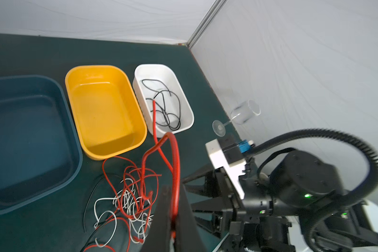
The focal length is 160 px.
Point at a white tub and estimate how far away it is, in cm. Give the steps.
Pixel: (187, 115)
Edge pixels: (149, 64), (175, 133)
Span in pixels = √((175 - 149)² + (133 - 64)²) = 74 px
True span ≈ 24.8 cm
Depth = focal length · true span / span in pixels = 160 · 24.8 / 74 = 53.6 cm
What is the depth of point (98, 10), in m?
0.52
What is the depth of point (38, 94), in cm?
39.7
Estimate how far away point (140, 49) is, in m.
0.68
